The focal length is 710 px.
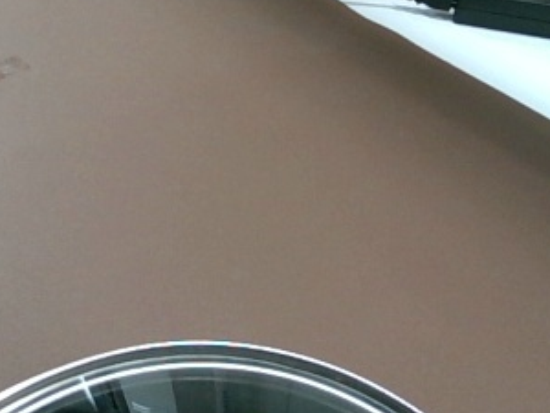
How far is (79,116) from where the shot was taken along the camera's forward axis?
1.472 feet

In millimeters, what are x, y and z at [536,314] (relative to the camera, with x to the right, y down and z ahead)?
(128, 53, 351)

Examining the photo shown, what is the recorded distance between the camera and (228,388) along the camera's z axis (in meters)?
0.200

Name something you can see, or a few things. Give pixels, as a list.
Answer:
- glass lid (217, 379)

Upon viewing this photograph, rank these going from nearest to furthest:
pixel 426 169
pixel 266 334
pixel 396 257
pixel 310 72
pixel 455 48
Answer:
pixel 266 334 → pixel 396 257 → pixel 426 169 → pixel 310 72 → pixel 455 48

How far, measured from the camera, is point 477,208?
0.411 meters

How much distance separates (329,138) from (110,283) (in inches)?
7.01

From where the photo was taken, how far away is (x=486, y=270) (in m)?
0.373

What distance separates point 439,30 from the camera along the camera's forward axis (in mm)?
607

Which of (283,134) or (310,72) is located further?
(310,72)

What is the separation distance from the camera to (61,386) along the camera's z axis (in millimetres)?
191

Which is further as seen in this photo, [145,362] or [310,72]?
[310,72]

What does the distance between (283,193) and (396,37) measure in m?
0.230

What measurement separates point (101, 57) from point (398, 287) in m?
0.280

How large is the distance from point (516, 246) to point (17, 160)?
0.936 feet

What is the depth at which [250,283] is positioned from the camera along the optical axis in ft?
1.150

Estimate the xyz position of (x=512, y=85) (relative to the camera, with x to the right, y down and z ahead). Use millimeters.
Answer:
(180, -92, 542)

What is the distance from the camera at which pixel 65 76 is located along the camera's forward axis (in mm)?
484
